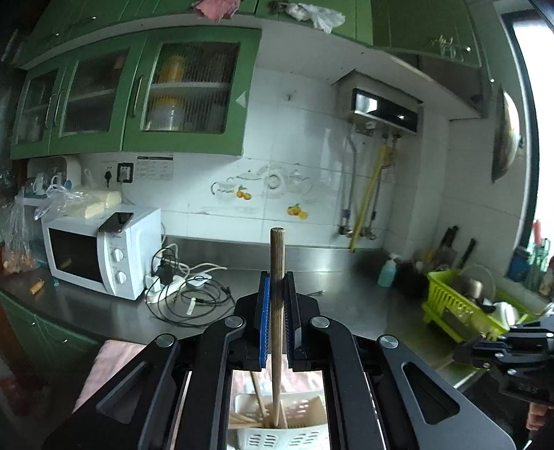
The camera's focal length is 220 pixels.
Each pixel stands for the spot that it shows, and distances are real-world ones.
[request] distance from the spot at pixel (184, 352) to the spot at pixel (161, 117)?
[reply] About 746 millimetres.
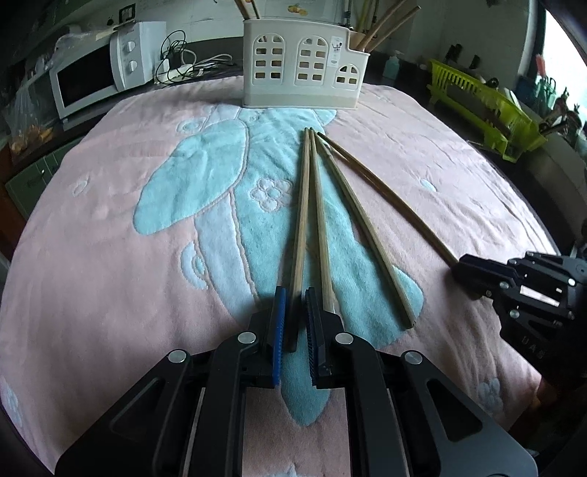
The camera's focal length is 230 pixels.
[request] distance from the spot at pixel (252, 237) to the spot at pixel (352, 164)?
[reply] About 132 millimetres.
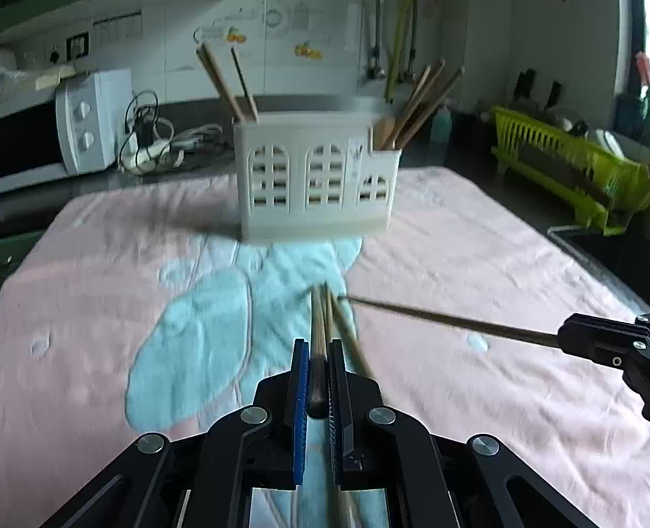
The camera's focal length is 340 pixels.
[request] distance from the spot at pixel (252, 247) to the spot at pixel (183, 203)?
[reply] About 180 millimetres.
